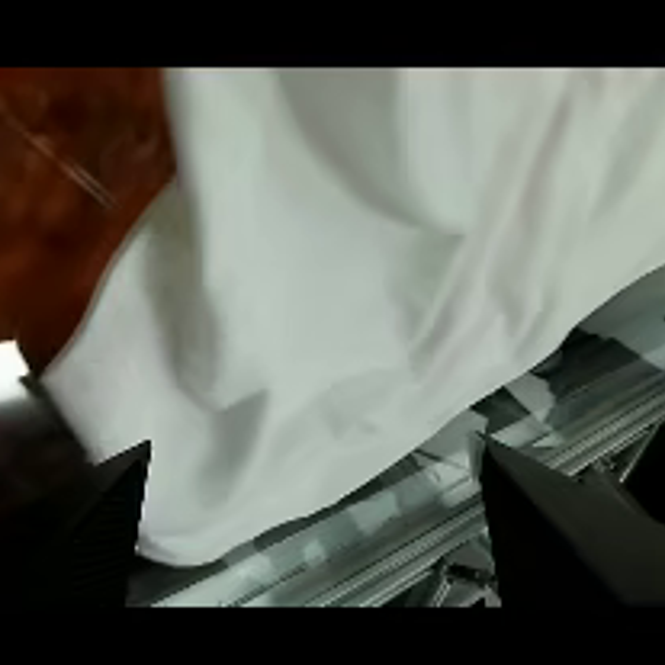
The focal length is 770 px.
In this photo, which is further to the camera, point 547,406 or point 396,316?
point 547,406

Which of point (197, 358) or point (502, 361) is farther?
point (502, 361)

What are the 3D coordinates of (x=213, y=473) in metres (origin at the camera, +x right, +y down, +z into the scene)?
(-0.050, 0.060, 0.324)

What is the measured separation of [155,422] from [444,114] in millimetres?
159

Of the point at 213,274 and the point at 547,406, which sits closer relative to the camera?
the point at 213,274

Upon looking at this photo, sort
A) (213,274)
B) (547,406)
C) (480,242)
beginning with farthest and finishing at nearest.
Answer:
1. (547,406)
2. (480,242)
3. (213,274)

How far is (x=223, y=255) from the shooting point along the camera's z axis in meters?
0.257

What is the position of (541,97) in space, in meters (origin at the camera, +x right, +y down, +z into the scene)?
(0.086, -0.097, 0.324)

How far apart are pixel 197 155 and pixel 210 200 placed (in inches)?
0.66

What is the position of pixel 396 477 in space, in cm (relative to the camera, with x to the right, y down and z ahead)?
(3.9, 8.7, 46.6)

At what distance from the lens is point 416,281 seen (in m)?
0.344

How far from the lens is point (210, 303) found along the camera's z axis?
265 millimetres

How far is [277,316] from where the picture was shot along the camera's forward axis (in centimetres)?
29.7

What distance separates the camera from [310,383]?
0.334 meters

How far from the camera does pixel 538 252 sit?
15.38 inches

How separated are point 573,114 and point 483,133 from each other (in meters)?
0.058

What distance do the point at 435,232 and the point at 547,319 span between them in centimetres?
14.0

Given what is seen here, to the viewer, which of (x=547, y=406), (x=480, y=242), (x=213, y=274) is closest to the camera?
(x=213, y=274)

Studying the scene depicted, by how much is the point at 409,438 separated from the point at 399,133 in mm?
195

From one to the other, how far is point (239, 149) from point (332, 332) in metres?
0.111

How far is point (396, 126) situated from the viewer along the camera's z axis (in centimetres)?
27.5

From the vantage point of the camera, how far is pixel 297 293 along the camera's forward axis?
298 mm

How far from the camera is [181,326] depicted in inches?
10.62
